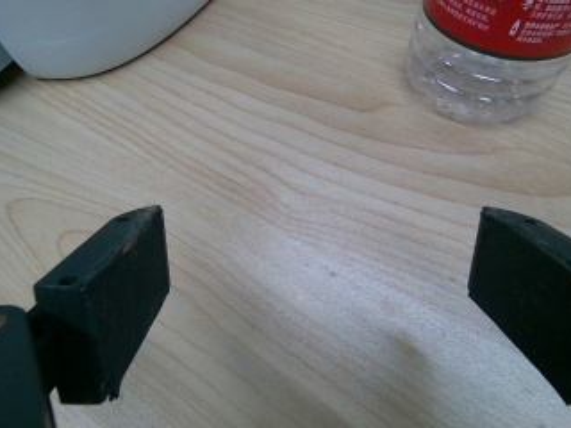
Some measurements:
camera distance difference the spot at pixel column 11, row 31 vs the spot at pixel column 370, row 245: 30 millimetres.
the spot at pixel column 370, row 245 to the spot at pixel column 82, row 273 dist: 100 millimetres.
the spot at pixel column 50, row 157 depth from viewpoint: 166 millimetres.
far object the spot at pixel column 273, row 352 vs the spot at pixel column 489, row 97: The spot at pixel column 489, row 97.
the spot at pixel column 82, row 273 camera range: 61 millimetres.
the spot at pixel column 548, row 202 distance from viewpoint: 147 millimetres.
